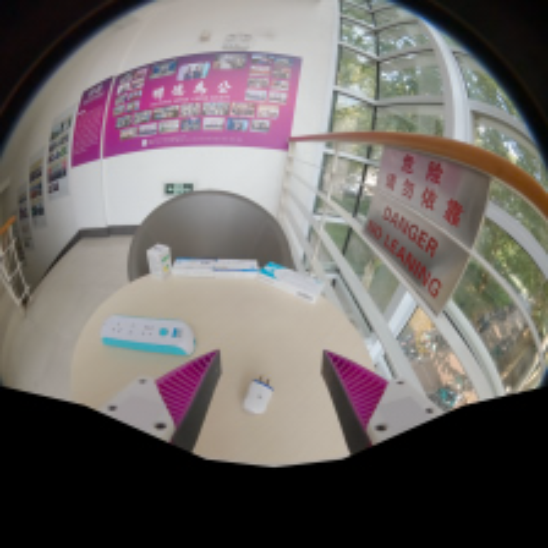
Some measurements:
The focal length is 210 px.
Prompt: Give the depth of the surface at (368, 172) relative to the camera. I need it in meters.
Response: 2.205 m

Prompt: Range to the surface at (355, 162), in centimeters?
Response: 213.9 cm

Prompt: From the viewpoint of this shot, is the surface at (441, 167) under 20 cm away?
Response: no

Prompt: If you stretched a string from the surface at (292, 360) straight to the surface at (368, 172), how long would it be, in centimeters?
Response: 255.6 cm

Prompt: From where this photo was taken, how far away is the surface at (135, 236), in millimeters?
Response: 892 mm

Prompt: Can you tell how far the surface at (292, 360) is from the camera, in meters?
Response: 0.351 m

